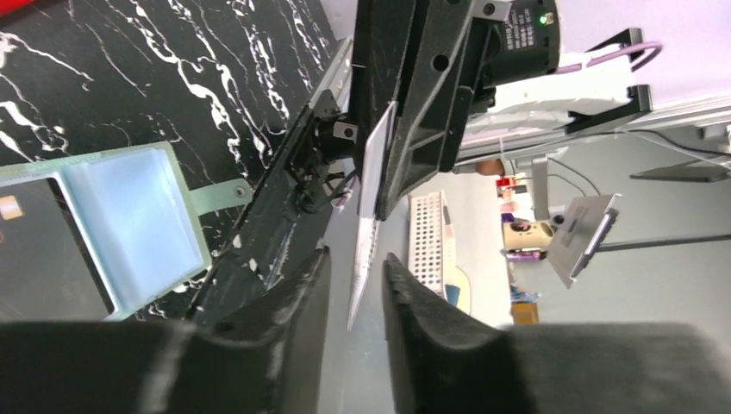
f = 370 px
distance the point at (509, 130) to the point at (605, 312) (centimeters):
247.0
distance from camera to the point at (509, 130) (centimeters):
75.7
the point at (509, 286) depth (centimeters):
257.9
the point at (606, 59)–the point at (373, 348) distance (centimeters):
51.2
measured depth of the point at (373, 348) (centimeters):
62.2
